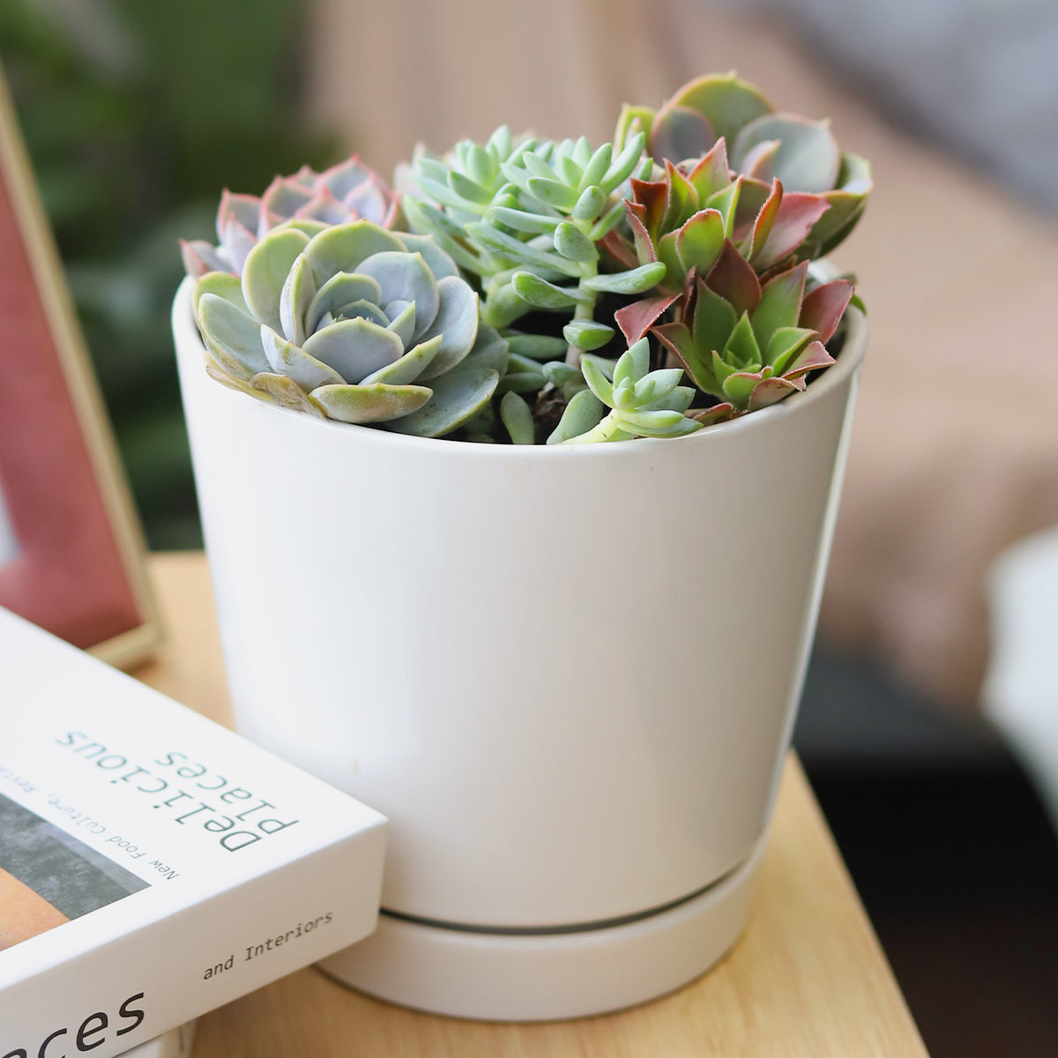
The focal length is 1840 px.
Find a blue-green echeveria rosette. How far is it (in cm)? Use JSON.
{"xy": [353, 328], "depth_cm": 40.2}
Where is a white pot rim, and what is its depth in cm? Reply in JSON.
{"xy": [569, 450], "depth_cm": 39.5}
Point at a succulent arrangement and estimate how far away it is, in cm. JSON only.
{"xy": [541, 280], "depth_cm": 42.4}
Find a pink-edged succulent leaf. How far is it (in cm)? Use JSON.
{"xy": [793, 150], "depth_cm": 46.5}
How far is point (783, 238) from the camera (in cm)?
43.2
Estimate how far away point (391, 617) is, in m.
0.418
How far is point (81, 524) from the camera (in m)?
0.615
